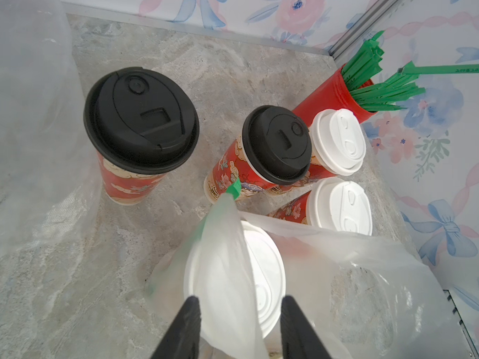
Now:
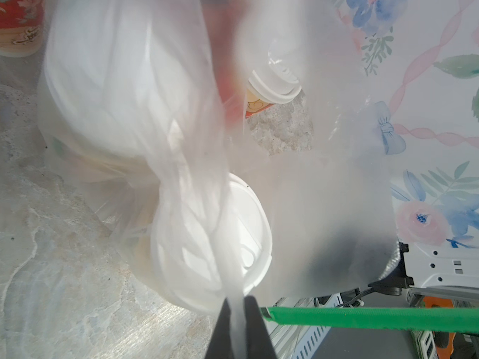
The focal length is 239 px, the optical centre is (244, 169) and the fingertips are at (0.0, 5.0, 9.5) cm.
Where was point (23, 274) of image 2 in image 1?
out of view
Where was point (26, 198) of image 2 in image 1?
[127, 329]
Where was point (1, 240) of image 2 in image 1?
out of view
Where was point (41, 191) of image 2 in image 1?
[139, 322]
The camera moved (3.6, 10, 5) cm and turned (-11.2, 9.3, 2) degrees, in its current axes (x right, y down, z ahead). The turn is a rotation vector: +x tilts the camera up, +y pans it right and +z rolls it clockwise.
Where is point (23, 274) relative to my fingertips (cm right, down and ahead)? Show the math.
Match in image 1: out of view, so can't triangulate
Depth by eye ≈ 22.4 cm
Right of the camera ≈ -20.7 cm
Down from the camera ≈ 9.2 cm
From the fingertips = (right, down, depth) - fingertips = (-20.7, 9.2, 22.4) - (0.0, 5.0, 9.5) = (-20.7, 4.2, 12.9) cm
If I closed now, would that point be between the fingertips? no
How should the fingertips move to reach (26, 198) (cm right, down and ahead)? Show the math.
Match in image 1: (127, 329)
Lens distortion: small, but non-square pixels can throw off triangulation
Depth by eye ≈ 23.5 cm
Right of the camera ≈ -21.5 cm
Down from the camera ≈ 2.6 cm
From the fingertips = (right, down, depth) - fingertips = (-21.5, 2.6, 23.5) - (0.0, 5.0, 9.5) = (-21.5, -2.4, 14.0) cm
If I closed now, would that point be between the fingertips? no
